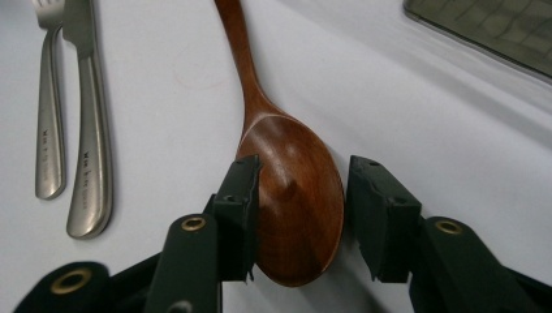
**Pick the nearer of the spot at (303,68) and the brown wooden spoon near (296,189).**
brown wooden spoon near (296,189)

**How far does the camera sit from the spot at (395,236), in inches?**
2.5

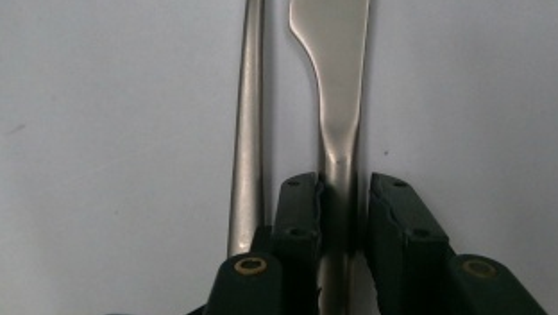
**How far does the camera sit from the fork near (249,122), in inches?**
4.3

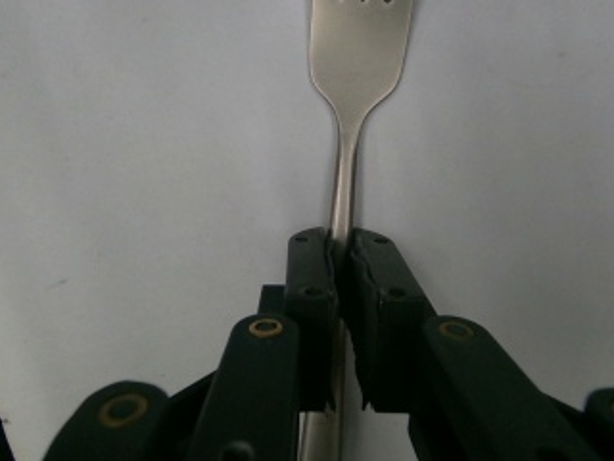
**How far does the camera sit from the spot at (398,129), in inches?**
4.2

